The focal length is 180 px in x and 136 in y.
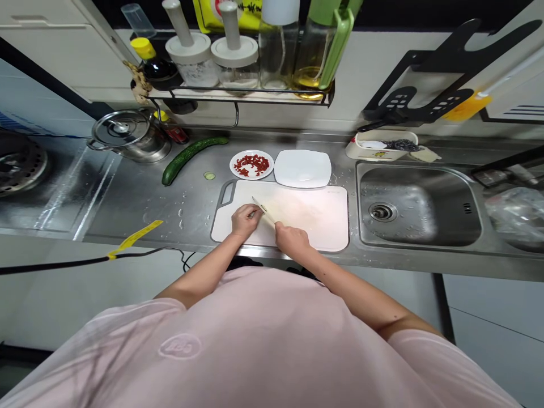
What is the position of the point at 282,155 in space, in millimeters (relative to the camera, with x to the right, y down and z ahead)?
(33, -215, 594)

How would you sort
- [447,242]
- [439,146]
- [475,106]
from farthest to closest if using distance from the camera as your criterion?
[447,242]
[439,146]
[475,106]

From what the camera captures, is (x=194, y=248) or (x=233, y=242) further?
(x=194, y=248)

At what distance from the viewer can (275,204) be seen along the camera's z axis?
56.2 centimetres

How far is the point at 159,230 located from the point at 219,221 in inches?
7.43

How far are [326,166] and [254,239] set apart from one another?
377mm

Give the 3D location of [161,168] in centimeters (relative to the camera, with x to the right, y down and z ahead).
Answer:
(-39.5, -17.0, 61.3)

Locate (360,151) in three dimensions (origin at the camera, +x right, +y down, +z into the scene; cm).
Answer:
(27.9, -22.3, 58.2)

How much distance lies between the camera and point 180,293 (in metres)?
0.315

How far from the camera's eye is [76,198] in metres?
0.573

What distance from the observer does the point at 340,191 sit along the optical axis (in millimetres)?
572

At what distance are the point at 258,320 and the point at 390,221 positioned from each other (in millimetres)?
755

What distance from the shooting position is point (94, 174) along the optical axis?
593mm

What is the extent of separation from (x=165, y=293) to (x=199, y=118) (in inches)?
25.27

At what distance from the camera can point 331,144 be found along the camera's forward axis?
626mm

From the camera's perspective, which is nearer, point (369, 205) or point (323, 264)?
point (323, 264)

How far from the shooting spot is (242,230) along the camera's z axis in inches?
18.59

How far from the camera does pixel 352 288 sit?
0.337 m

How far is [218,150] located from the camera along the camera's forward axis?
62.4cm

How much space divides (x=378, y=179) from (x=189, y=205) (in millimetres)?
696

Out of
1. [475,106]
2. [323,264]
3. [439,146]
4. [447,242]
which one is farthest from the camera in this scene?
[447,242]

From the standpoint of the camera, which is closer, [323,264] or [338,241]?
[323,264]

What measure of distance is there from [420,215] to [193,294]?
0.877 meters
